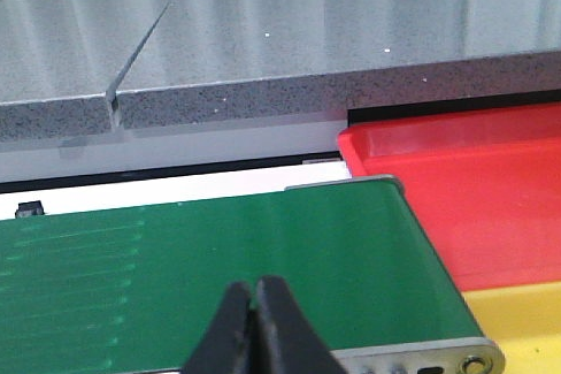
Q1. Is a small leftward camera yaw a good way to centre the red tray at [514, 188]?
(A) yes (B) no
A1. B

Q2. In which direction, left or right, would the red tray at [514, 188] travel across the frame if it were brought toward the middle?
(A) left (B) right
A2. A

